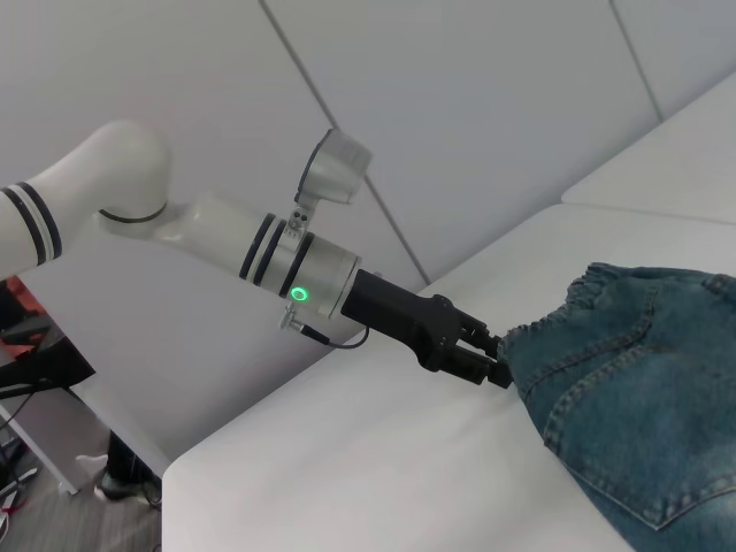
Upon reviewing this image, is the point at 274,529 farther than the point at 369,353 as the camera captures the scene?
No

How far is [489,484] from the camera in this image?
1.594 feet

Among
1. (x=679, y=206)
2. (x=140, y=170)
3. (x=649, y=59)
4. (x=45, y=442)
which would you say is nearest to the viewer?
(x=140, y=170)

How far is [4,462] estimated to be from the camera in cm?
338.9

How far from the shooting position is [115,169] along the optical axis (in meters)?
0.465

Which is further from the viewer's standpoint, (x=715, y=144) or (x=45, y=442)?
(x=45, y=442)

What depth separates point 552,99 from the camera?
34.90 inches

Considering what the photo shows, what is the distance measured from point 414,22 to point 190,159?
0.993 ft

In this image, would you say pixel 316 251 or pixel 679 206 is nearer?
pixel 316 251

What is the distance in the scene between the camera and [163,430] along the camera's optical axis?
859 mm

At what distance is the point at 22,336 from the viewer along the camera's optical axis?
1679 mm

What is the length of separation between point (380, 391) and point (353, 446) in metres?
0.080

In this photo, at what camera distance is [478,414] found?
0.568 metres

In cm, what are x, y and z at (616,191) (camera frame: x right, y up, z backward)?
(28.2, 10.1, -81.9)

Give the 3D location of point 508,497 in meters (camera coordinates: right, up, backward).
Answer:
(0.088, -0.146, -0.465)

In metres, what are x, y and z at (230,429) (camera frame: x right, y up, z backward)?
(-0.170, -0.178, -0.820)

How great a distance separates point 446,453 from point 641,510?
0.646ft

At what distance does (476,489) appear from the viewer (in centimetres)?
49.0

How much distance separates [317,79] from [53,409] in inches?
92.60

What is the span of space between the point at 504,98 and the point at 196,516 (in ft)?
1.948

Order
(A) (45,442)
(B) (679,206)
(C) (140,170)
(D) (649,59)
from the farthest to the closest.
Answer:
1. (A) (45,442)
2. (D) (649,59)
3. (B) (679,206)
4. (C) (140,170)

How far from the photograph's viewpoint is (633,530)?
14.52 inches

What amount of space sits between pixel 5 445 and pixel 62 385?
2.454 meters
